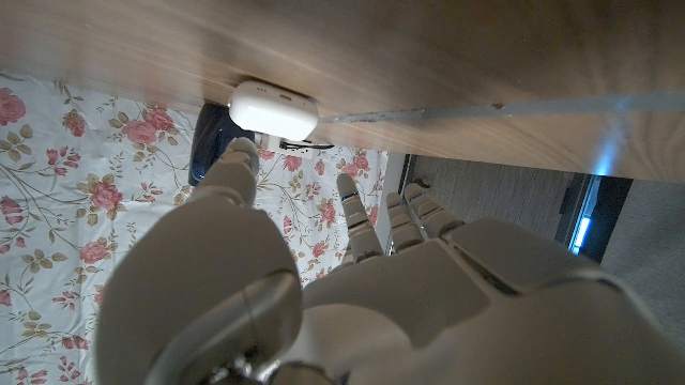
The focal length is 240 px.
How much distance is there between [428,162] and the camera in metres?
1.806

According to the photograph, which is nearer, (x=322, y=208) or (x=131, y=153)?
(x=131, y=153)

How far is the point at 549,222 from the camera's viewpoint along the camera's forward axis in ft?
3.874

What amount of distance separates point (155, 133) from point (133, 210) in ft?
0.594

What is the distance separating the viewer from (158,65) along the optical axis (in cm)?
16.8

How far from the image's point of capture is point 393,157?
1990 millimetres

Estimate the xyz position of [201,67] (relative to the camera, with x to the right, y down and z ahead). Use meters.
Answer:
(-0.086, -0.076, 0.151)

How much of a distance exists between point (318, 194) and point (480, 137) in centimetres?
66.2

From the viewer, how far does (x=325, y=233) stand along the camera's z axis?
856mm

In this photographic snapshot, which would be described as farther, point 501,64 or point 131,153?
point 131,153

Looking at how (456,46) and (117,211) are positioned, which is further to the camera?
(117,211)

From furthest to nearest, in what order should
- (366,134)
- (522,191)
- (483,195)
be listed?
(483,195), (522,191), (366,134)

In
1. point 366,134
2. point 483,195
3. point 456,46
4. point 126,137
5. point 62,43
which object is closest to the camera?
point 456,46

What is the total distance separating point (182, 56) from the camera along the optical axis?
134 mm

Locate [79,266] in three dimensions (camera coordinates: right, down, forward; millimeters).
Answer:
(-600, 146, 555)

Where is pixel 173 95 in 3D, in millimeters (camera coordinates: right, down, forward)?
(-216, -126, 315)

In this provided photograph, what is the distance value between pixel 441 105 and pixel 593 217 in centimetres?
143.7

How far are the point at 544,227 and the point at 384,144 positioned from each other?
1.289 metres

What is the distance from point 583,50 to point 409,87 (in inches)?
2.29

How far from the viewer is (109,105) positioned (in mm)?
519

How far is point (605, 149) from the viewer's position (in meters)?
0.141

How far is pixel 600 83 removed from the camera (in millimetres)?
74

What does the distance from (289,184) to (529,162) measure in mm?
625
